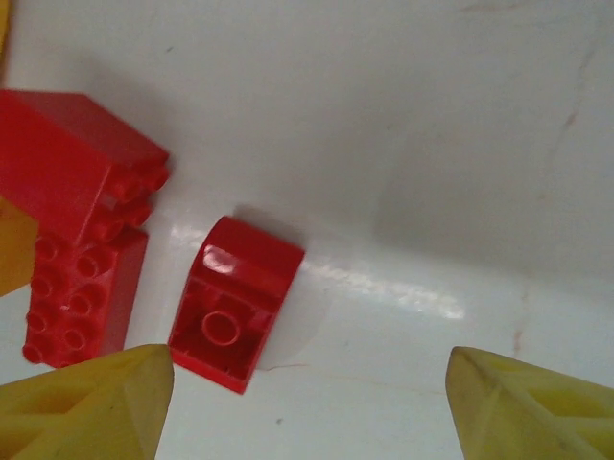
gripper needs to avoid the red lego near x=244, y=268 — move left or right?
right
On which side of the gripper does the small red plastic brick near x=83, y=285 appear in the picture, right or left?
left
